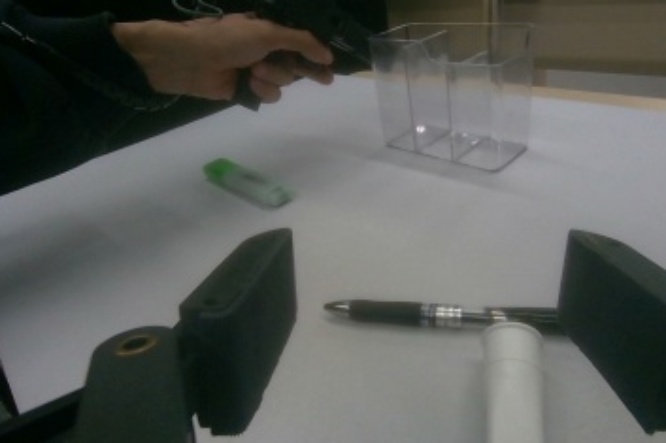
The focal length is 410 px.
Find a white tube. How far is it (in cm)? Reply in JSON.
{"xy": [512, 338], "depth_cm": 17.0}
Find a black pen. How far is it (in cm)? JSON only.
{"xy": [400, 313], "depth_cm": 21.5}
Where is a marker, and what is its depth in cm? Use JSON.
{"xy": [238, 180], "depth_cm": 36.4}
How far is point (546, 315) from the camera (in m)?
0.203
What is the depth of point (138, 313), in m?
0.252
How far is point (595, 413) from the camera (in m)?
0.166
